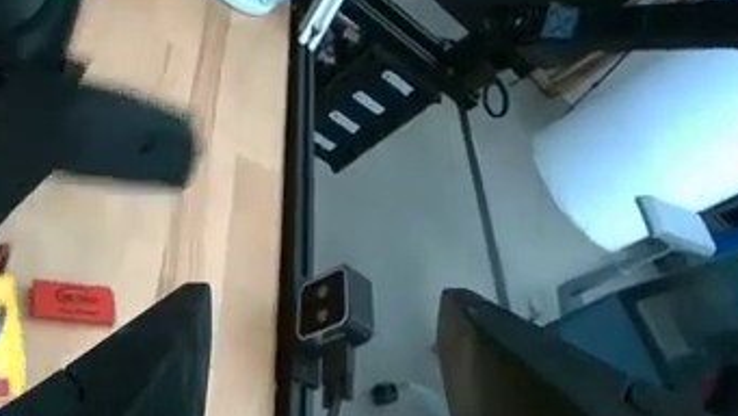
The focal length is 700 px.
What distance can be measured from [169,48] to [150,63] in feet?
0.110

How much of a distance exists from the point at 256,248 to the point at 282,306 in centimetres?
4.6

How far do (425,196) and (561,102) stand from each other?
178.2cm

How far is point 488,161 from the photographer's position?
132.95 inches

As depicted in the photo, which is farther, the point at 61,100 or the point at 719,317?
the point at 719,317

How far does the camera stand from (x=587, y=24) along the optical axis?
2.661ft

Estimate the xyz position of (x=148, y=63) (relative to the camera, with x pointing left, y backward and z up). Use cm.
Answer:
(16.7, -50.9, 10.9)

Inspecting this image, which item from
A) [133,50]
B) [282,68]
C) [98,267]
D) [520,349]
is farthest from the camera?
[282,68]

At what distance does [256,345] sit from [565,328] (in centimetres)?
130.8

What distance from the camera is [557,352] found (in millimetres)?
86

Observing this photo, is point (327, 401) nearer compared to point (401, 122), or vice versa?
point (327, 401)

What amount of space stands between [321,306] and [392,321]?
1736 millimetres

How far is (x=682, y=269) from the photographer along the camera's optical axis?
1873mm

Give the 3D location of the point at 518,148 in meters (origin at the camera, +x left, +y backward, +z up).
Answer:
(-0.744, -3.758, 0.308)

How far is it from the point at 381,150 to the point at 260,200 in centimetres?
215.5

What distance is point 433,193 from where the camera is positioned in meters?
2.813

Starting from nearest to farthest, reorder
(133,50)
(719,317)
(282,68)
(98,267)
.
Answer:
(98,267) → (133,50) → (282,68) → (719,317)

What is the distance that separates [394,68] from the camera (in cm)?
85.4

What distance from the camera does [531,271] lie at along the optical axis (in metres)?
3.113

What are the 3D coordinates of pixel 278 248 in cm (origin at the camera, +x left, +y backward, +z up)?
(7.0, -52.3, -3.0)

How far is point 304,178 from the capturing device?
1.906 feet

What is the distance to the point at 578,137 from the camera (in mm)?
3803

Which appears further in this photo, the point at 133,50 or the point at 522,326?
the point at 133,50
